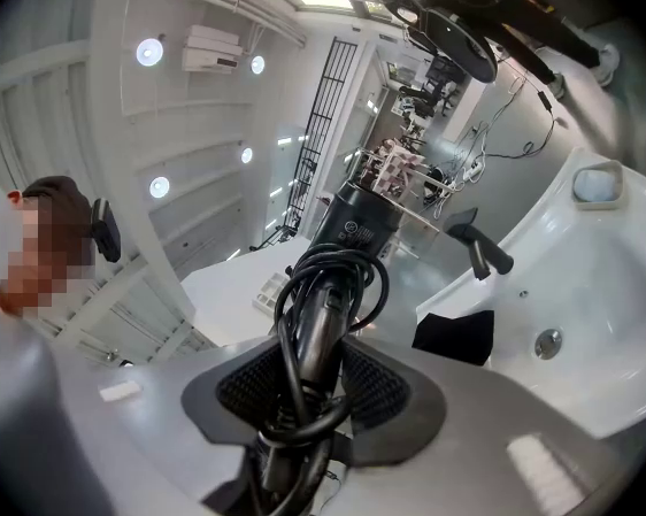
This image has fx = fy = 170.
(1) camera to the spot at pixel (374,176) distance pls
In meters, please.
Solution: 3.68
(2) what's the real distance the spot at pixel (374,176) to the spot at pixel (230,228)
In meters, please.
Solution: 6.86
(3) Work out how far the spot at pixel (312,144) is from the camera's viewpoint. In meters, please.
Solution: 5.84
